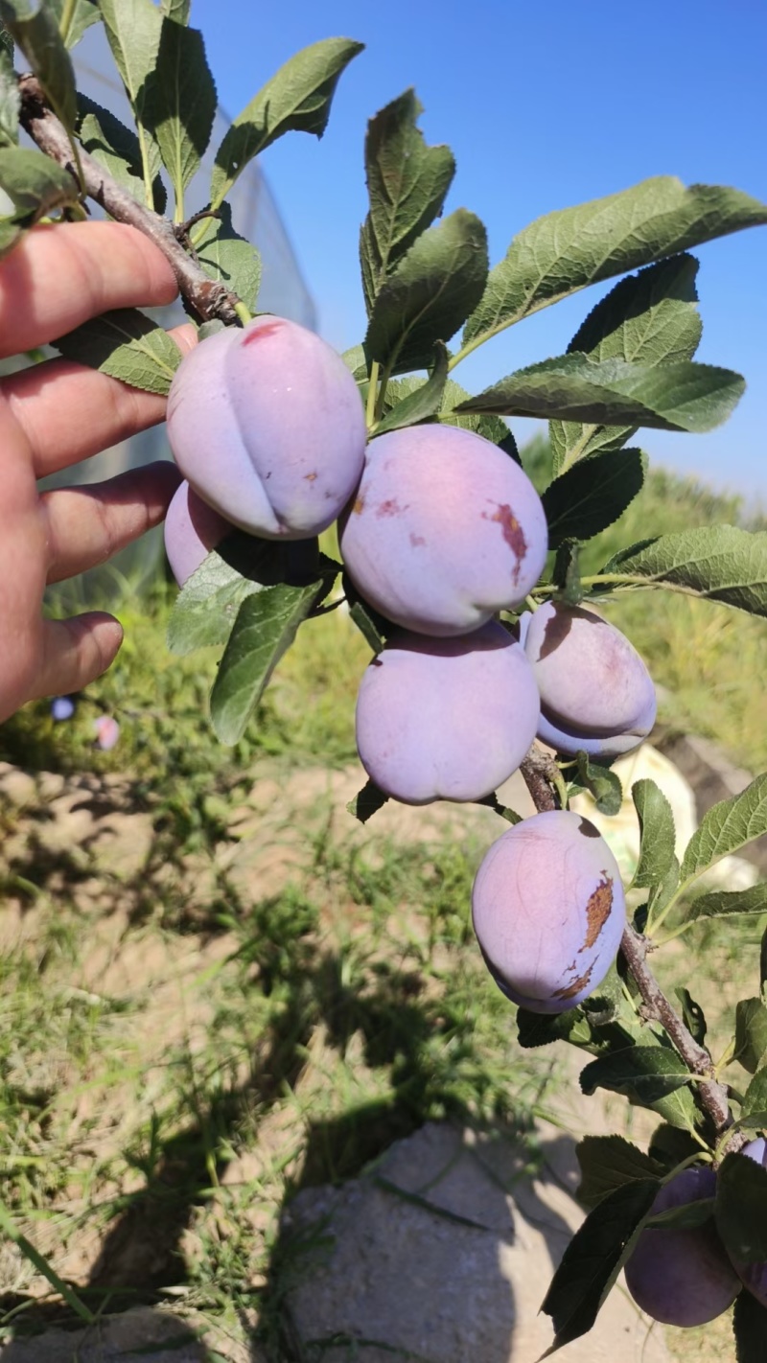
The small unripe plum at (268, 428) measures 4.2 centimetres across.
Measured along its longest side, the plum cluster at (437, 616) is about 14.3 centimetres.
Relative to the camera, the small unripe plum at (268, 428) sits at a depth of 21.9 centimetres.
